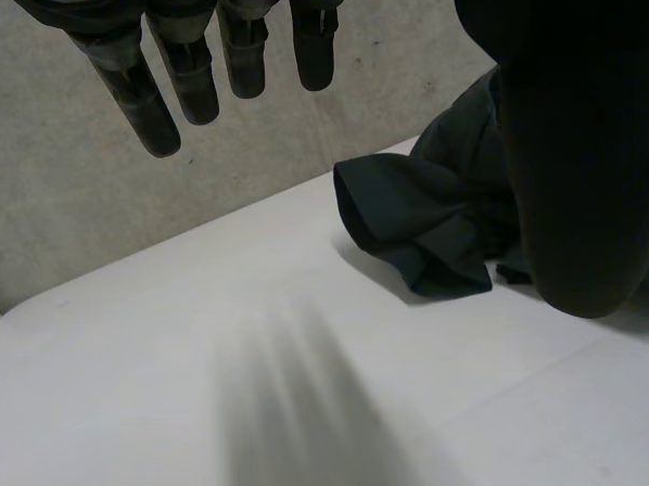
So how far is the spot at (101, 478) from the shorts at (425, 219) (cm)?
Answer:
29.0
Kindly provide the distance between the spot at (328, 316) and the spot at (18, 96). Use cm.
Answer:
53.7
In the actual world, the spot at (341, 275) is how far from the spot at (97, 214) (cm)?
Answer:
44.6
Work out how far the shorts at (425, 219) is from the camera's viewpoint. Use cm.
Answer:
33.6
Of the two, the spot at (341, 275) and the spot at (373, 221), which one is farther back?
Answer:
spot at (341, 275)
